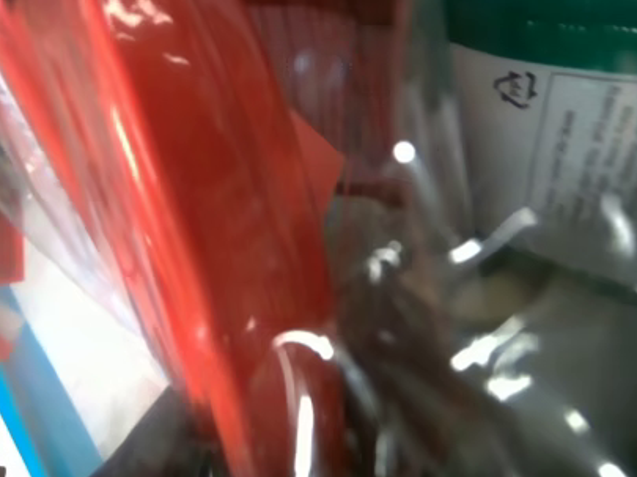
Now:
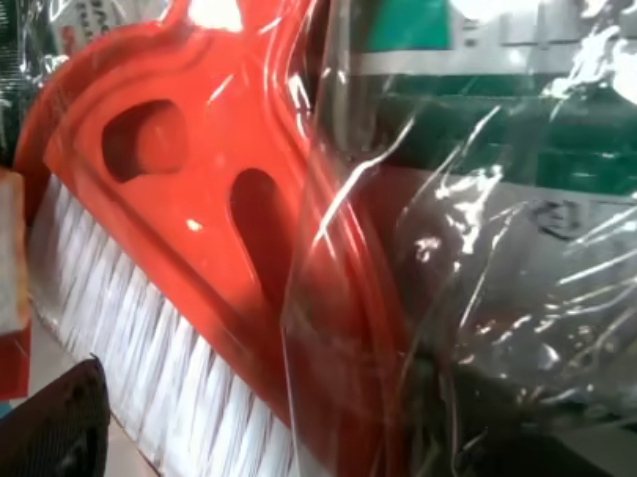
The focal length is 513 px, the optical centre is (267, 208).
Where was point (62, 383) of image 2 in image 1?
on the gripper
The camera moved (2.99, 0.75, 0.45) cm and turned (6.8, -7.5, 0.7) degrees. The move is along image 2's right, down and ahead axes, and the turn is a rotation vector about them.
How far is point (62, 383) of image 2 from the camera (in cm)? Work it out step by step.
Match in image 1: it moves with the camera, so can't triangulate
Depth ≈ 8.0 cm
